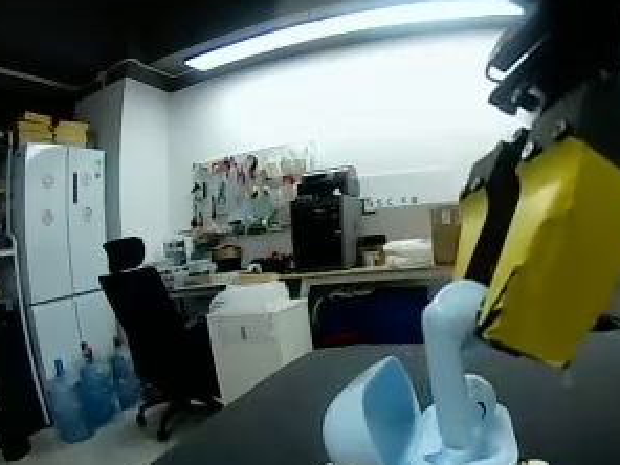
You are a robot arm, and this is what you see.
**For the spot at column 185, row 210 and the spot at column 329, row 164, whose distance to the camera is larger?**
The spot at column 185, row 210

**Compare the spot at column 149, row 17 with the spot at column 122, row 384: which one is closer to the camera?**
The spot at column 122, row 384

**How far does the camera sit from the spot at column 300, row 59?**
Approximately 11.6 feet

**the depth at the spot at column 445, row 126?**
Approximately 9.9 feet

**The spot at column 329, row 164 to the spot at column 300, row 59, how far?**
Approximately 3.2 feet

**Tell me the distance between the camera and the spot at column 466, row 440.**
Approximately 0.3 feet

